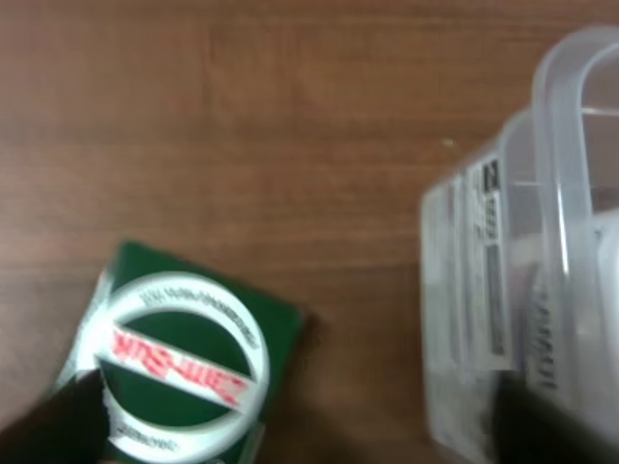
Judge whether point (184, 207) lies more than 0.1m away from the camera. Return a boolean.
true

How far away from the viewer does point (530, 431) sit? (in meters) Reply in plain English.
Point (530, 431) appears at a camera distance of 0.077m.

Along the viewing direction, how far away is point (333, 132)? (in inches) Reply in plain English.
The z-distance from the camera to point (333, 132) is 8.3in.

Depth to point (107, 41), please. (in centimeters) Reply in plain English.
The estimated depth of point (107, 41) from the camera is 19.8cm.

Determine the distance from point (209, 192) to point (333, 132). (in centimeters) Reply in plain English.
A string stretched from point (209, 192) to point (333, 132) would measure 5.7cm.

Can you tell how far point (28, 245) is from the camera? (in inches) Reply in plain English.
Point (28, 245) is at a depth of 7.1in.

